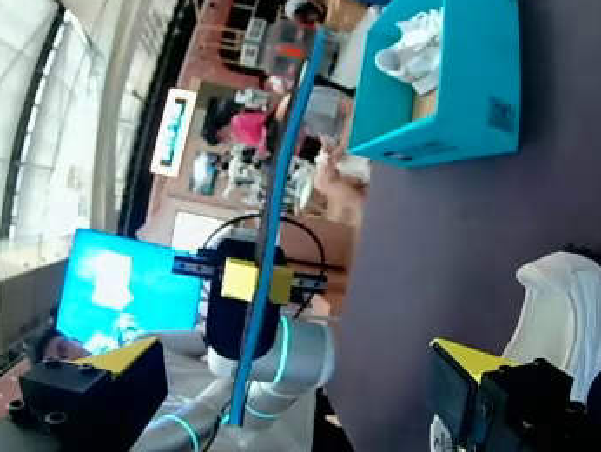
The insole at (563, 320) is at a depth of 0.239m.
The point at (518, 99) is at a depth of 0.419m.
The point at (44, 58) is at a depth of 4.448m.
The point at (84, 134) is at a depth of 5.499m.
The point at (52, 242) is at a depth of 5.301m.
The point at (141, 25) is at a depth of 5.408m.
